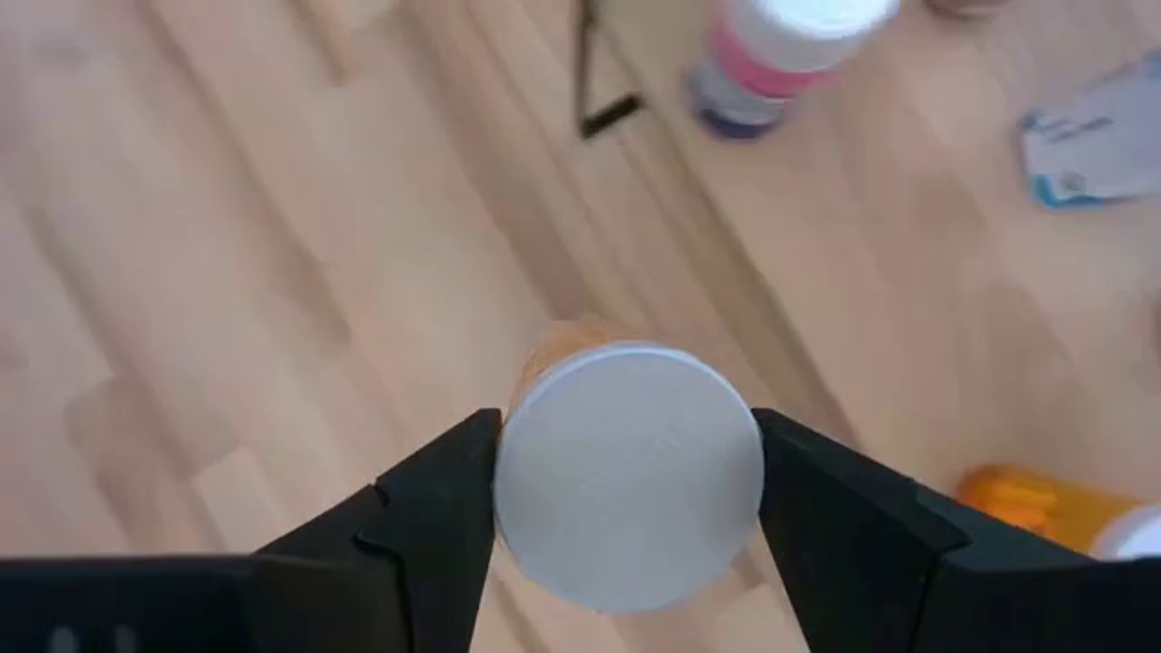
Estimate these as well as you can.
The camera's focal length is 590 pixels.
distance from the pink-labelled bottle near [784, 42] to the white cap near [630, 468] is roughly 11.3 cm
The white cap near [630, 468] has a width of 4.2 cm.
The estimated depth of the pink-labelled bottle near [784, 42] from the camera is 14.2 cm.
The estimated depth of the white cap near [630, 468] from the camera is 9.0 cm.
